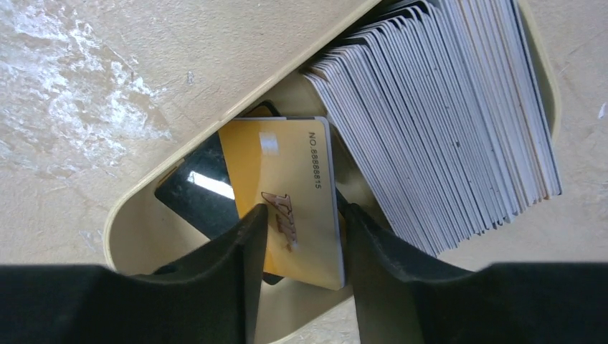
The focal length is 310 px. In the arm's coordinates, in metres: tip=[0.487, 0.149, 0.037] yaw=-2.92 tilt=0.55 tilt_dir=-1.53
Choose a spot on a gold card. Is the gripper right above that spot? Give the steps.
Gold card: pixel (277, 153)
Going straight down, the gripper lands at: (306, 208)
Gap right in the picture ≈ -0.013 m
Gap up in the picture ≈ 0.031 m
Picture right, in the arm's axes = (cos(yaw), sin(yaw)) = (cos(-2.92), sin(-2.92)) = (-0.976, -0.220)
Picture up, in the arm's axes = (-sin(yaw), cos(yaw)) = (0.220, -0.976)
Move = gap right × picture right + gap up × picture up = -0.013 × (-0.976, -0.220) + 0.031 × (0.220, -0.976) = (0.020, -0.027) m
Target = tip + move = (0.487, 0.149) + (0.020, -0.027) = (0.507, 0.122) m
Distance to move = √(0.020² + (-0.027)²) = 0.034 m
Lined up (within 0.02 m)? 0.034 ≥ 0.02, so no
